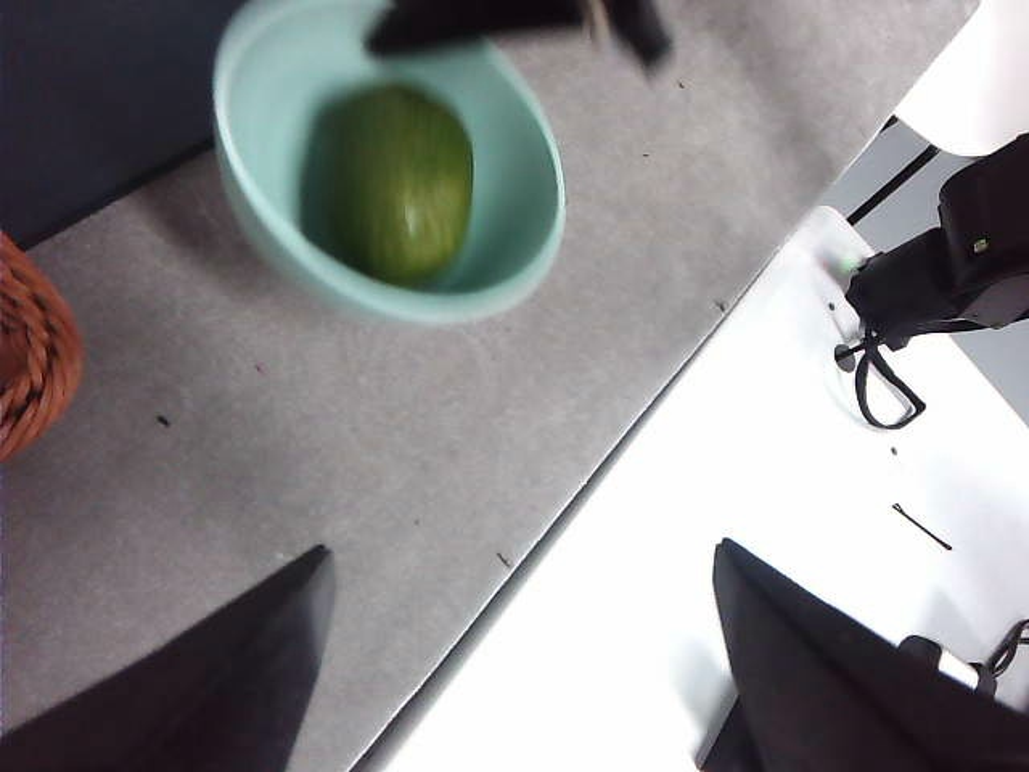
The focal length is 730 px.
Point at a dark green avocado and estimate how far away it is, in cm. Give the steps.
Pixel: (394, 184)
Endpoints: (334, 183), (471, 188)
Size in pixels = √((471 - 334)² + (188 - 183)²) = 137 px
Real size ≈ 5.2 cm
Depth = focal length × real size / size in pixels = 730 × 5.2 / 137 = 27.7 cm
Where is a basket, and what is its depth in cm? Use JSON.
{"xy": [29, 344], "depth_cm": 23.2}
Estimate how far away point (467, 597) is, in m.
0.331
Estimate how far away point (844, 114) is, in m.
0.579
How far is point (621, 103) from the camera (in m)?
0.469
